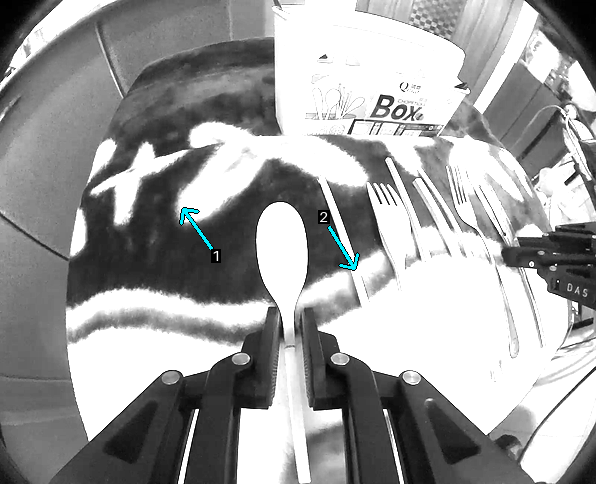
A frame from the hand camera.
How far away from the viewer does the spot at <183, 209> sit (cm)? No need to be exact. 14 centimeters
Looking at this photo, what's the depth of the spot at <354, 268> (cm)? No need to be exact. 13 centimeters
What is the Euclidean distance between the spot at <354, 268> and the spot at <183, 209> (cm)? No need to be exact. 12 centimeters
